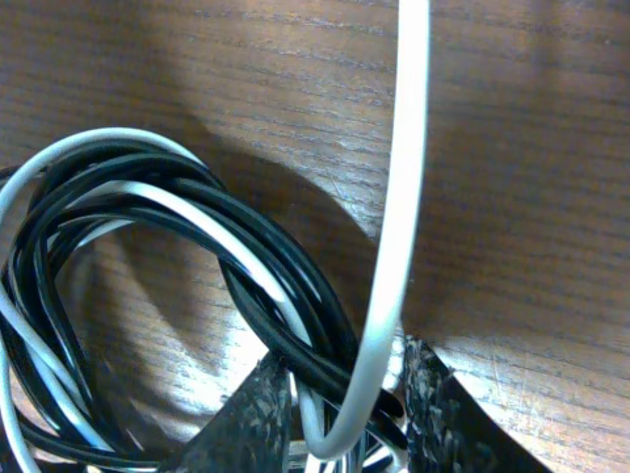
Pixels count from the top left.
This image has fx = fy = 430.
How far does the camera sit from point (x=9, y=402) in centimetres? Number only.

12.5

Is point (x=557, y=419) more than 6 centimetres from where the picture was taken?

Yes.

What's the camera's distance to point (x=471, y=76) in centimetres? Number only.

8.8

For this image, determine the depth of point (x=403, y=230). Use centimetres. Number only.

9.6

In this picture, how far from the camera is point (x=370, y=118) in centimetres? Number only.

9.5

